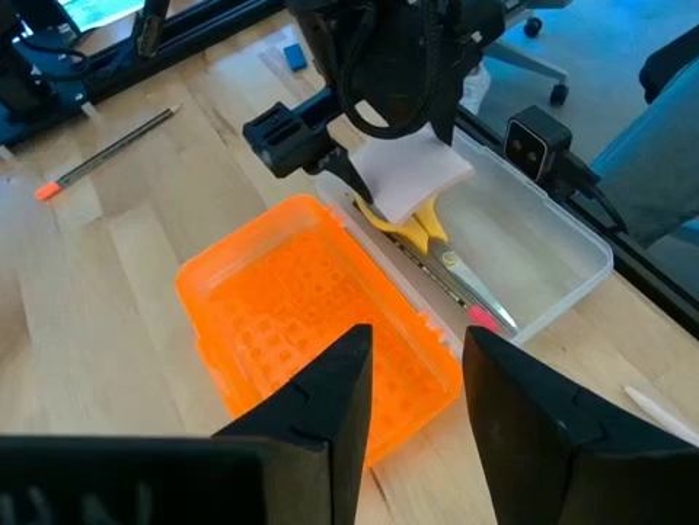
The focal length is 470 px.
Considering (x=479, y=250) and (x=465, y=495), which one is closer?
(x=465, y=495)

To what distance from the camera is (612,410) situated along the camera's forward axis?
0.209ft

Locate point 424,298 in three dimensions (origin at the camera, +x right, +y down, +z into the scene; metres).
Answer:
(0.059, 0.028, 0.365)

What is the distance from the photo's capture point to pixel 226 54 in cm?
61.3

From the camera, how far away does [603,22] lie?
65.08 inches

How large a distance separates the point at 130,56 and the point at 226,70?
0.415 feet

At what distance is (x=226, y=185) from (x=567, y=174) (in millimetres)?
319

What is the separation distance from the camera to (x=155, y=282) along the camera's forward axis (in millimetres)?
433

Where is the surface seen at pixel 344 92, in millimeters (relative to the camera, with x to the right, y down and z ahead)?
(-3, -102, 286)

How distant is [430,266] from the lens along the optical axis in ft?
1.237

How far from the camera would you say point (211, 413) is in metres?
0.354

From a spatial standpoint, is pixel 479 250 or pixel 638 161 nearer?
pixel 479 250

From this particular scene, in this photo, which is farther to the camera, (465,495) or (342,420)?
(465,495)

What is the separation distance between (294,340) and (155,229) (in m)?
0.199

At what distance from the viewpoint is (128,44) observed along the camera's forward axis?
61.9cm

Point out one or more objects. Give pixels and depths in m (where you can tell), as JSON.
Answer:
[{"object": "clear case", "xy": [546, 239]}, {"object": "scissors", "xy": [439, 255], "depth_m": 0.380}]

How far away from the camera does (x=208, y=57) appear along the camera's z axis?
616 millimetres

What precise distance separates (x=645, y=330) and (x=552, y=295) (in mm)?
67
